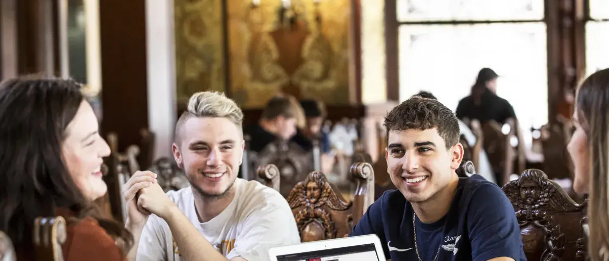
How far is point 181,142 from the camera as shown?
225 cm

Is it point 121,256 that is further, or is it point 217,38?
point 217,38

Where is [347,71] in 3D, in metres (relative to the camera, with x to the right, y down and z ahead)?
(0.50, -0.68, 9.34)

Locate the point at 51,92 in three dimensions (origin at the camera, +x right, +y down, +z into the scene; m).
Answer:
(-0.50, -0.07, 1.59)

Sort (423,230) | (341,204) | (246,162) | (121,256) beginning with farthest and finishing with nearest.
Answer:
(246,162) > (341,204) > (423,230) > (121,256)

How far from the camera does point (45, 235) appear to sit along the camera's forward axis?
131 cm

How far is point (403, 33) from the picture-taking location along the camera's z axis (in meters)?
9.46

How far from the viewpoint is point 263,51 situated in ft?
31.5

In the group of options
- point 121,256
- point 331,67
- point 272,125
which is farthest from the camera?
point 331,67

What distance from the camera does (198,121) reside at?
2.20 m

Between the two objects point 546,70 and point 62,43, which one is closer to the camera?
point 62,43

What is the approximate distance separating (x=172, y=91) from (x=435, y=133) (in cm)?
432

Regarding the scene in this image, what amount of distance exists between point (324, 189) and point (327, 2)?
7.06 meters

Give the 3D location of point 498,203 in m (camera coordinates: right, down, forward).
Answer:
(0.45, 0.17, 1.86)

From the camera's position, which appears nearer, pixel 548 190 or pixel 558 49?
pixel 548 190

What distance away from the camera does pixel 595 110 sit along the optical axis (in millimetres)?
1534

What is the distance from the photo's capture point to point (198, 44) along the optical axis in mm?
9666

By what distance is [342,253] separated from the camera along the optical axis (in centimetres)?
170

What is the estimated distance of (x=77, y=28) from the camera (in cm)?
1152

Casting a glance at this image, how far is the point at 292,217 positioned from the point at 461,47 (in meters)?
7.59

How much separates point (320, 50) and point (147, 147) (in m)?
4.36

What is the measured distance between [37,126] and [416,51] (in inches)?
324

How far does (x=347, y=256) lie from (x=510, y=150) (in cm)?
387
